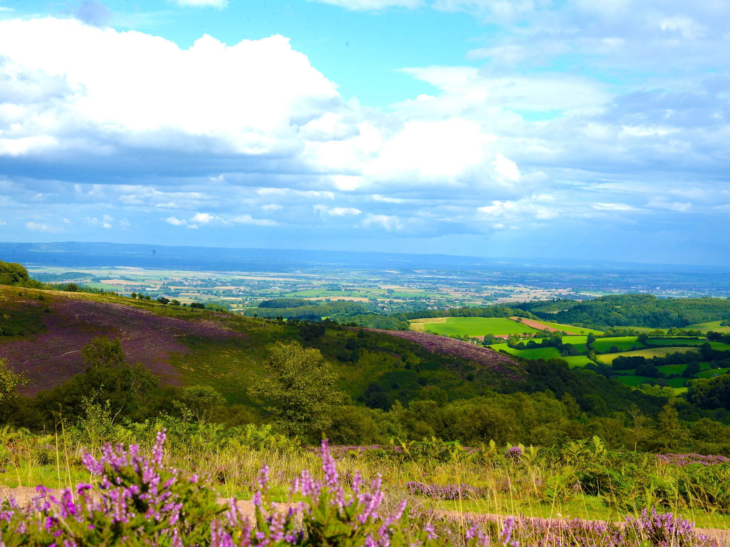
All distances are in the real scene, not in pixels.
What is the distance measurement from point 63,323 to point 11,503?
66.3 metres

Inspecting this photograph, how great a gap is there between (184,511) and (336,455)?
11330 mm

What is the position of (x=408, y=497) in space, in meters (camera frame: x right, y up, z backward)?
(0.55, -2.84, -6.15)

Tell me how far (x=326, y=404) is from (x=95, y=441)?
21517 mm

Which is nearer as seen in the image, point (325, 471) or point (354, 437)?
point (325, 471)

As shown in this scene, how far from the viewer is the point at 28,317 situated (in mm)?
58351

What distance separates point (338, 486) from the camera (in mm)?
3336

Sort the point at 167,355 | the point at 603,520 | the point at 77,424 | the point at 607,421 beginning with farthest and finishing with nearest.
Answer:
the point at 167,355 > the point at 607,421 > the point at 77,424 > the point at 603,520

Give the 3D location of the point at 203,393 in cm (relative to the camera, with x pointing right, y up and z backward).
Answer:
(-1392, -1047, -4273)

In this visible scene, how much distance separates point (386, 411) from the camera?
55400mm

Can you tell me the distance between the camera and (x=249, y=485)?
8484mm

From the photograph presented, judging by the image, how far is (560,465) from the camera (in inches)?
483

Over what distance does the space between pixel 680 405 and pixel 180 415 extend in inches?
3032

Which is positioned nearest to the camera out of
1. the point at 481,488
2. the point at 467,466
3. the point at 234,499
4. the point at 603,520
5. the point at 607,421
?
the point at 234,499

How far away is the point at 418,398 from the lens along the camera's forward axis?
220ft

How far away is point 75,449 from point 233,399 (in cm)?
4601

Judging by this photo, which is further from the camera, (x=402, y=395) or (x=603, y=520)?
(x=402, y=395)

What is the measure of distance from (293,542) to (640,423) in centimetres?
4640

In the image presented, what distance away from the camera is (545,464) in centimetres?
1249

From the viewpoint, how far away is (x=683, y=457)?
16.6m

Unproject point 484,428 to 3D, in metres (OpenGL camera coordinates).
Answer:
(8.17, -10.57, -32.86)

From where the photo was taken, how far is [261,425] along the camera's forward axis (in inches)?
891

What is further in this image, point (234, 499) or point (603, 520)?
point (603, 520)
